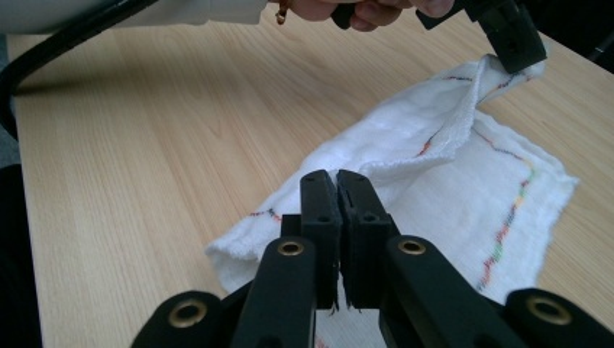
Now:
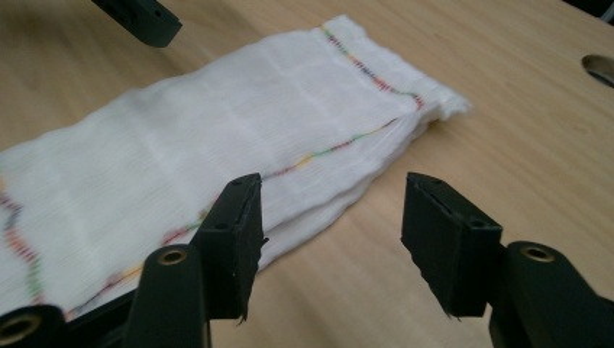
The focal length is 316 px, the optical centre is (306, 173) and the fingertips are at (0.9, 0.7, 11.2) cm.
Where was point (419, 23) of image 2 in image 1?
[529, 110]
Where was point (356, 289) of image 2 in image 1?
out of view
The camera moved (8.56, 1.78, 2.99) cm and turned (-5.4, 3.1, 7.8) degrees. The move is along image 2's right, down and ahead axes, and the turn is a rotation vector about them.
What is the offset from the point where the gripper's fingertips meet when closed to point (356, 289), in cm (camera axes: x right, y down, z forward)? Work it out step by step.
Match in image 1: out of view, so can't triangulate
Depth by eye ≈ 15.3 cm
Right of the camera = (x - centre x) · depth / focal length = (356 - 306) · 15.3 / 316 = 2.4 cm
Down from the camera = (y - centre y) · depth / focal length = (289 - 173) · 15.3 / 316 = 5.6 cm
From the fingertips = (right, down, depth) - fingertips = (2.4, 5.6, 15.3) - (0.9, 0.7, 11.2) = (1.5, 4.9, 4.1) cm
Would the fingertips close on that exact spot? no
